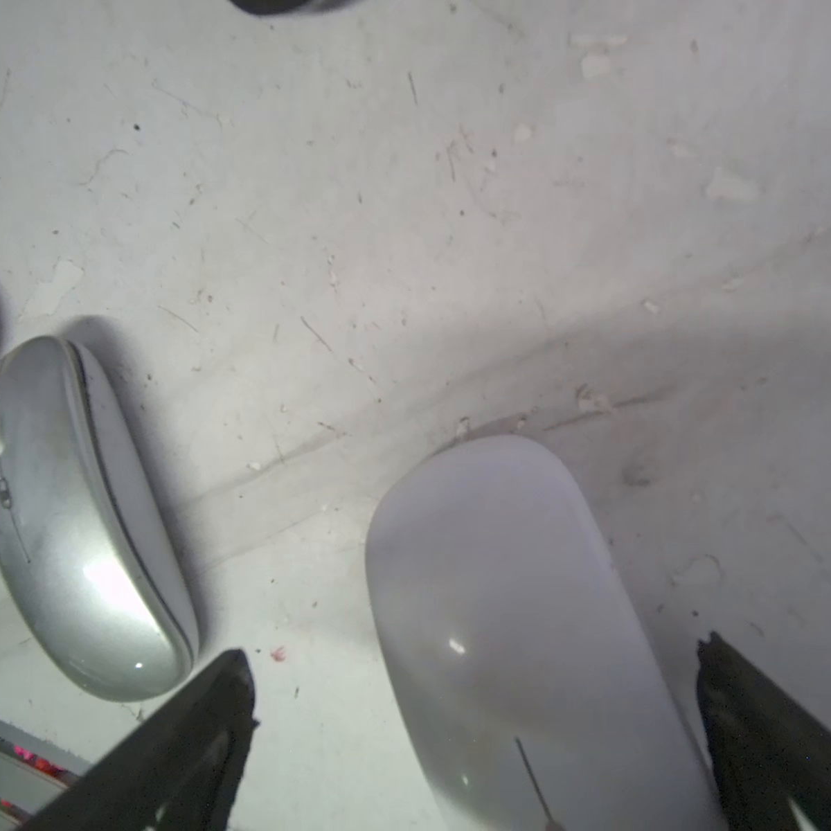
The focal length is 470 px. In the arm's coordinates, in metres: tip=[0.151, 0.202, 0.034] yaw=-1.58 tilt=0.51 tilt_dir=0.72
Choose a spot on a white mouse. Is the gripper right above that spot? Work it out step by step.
White mouse: pixel (504, 589)
Going straight down, the gripper lands at: (473, 676)
Gap right in the picture ≈ 0.007 m
Gap up in the picture ≈ 0.018 m
Picture right, in the arm's axes = (cos(yaw), sin(yaw)) = (cos(-1.58), sin(-1.58)) = (-0.009, -1.000)
Picture up, in the arm's axes = (-sin(yaw), cos(yaw)) = (1.000, -0.009)
Move = gap right × picture right + gap up × picture up = 0.007 × (-0.009, -1.000) + 0.018 × (1.000, -0.009) = (0.018, -0.007) m
New position = tip + move = (0.151, 0.202) + (0.018, -0.007) = (0.169, 0.195) m
Distance to move = √(0.018² + (-0.007)²) = 0.019 m
Lined up (within 0.02 m)? 0.019 < 0.02, so yes
